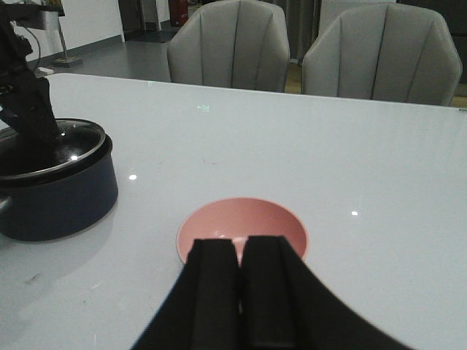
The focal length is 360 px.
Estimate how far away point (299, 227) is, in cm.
37.6
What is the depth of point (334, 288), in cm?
37.8
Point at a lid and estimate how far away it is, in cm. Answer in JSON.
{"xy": [23, 158], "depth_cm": 42.4}
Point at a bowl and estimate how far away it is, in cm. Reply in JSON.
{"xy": [237, 218], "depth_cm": 42.2}
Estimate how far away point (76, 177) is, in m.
0.416
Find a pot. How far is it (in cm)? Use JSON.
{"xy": [59, 186], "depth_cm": 40.6}
